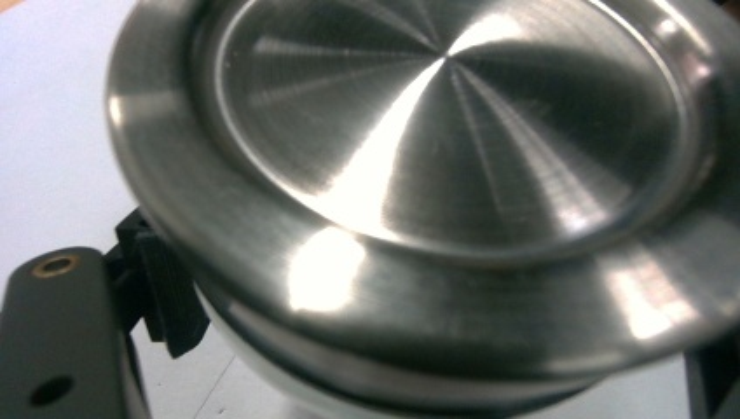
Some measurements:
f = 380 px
<question>Please tell me the depth of the spot at pixel x=714, y=397 as seen from the camera.
A) 0.030 m B) 0.060 m</question>
<answer>B</answer>
<question>Which is nearer to the camera, would you say: the spot at pixel x=13, y=116 or the spot at pixel x=224, y=362?
A) the spot at pixel x=224, y=362 B) the spot at pixel x=13, y=116</question>
<answer>A</answer>
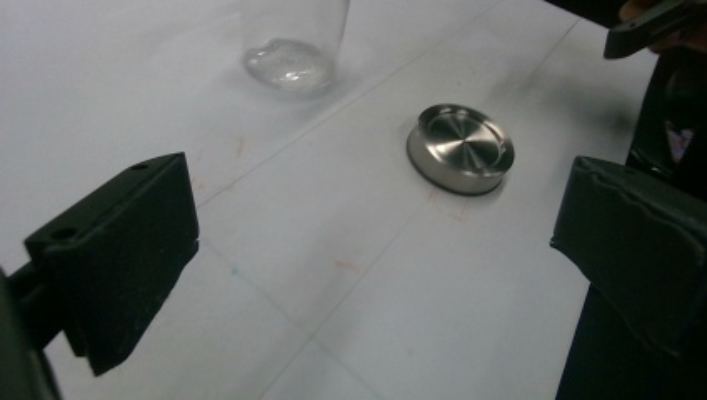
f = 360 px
<question>Please tell me the depth of the lid at x=462, y=149 as seen from the camera.
A) 0.505 m B) 0.244 m</question>
<answer>B</answer>
<question>Which is nearer to the camera, would you say: the spot at pixel x=134, y=207 or the spot at pixel x=220, y=99?
A) the spot at pixel x=220, y=99 B) the spot at pixel x=134, y=207</question>
<answer>B</answer>
